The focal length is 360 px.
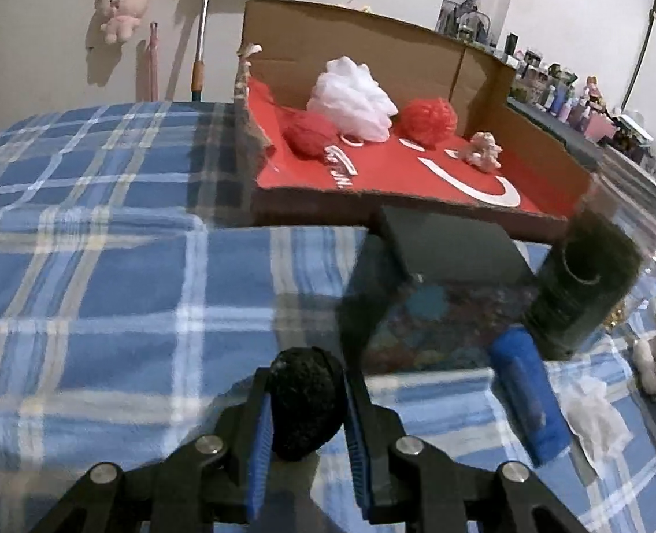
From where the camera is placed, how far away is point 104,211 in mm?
187

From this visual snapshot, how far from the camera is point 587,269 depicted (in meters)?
0.152

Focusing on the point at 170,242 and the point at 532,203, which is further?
the point at 532,203

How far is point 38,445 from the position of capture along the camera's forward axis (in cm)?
8.8

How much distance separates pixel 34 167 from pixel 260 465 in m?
0.324

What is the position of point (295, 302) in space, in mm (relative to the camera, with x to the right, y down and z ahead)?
(-16, 18, 176)

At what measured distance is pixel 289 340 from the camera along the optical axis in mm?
159

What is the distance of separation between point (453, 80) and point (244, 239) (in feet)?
1.308

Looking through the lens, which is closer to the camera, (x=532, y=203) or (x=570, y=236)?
(x=570, y=236)

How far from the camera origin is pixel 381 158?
13.23 inches

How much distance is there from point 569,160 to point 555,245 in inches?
9.38

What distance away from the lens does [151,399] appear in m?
0.119

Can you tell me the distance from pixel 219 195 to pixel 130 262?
0.085 meters

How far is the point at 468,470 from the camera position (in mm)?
70

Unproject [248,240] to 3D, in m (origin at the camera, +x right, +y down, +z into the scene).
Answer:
(-0.044, -0.015, 0.195)

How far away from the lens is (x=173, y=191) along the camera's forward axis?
0.230m

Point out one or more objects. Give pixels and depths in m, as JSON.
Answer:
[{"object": "black pom", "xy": [306, 412], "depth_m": 0.101}]
